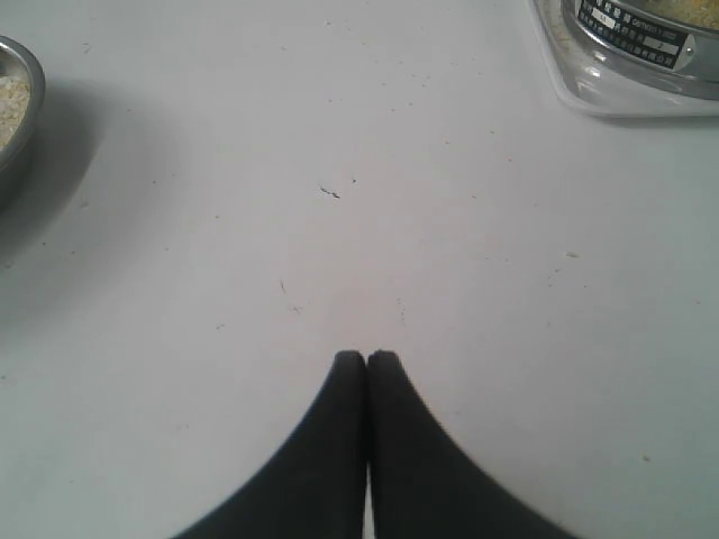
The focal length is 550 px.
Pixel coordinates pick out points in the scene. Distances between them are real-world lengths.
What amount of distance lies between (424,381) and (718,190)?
20.7 centimetres

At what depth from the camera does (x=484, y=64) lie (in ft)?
1.320

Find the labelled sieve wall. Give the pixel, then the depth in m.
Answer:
(635, 27), 0.349 m

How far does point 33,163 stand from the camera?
346mm

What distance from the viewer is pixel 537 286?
268mm

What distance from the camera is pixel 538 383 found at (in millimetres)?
234

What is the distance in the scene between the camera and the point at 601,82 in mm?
374

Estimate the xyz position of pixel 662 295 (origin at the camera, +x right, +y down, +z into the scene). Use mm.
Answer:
(143, 24, 263)

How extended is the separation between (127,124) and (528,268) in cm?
27.2

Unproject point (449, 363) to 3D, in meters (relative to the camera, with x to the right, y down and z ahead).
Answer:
(0.040, 0.052, 0.242)

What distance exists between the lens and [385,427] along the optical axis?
0.281 ft

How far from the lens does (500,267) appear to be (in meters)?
0.277

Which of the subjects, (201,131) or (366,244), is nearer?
(366,244)

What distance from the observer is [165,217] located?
1.016 feet

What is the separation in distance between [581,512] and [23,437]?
0.720 feet

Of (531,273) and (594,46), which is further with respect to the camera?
(594,46)

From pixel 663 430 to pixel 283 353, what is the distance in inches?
6.21

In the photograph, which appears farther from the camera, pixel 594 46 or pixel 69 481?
pixel 594 46

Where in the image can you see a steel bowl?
(14, 112)
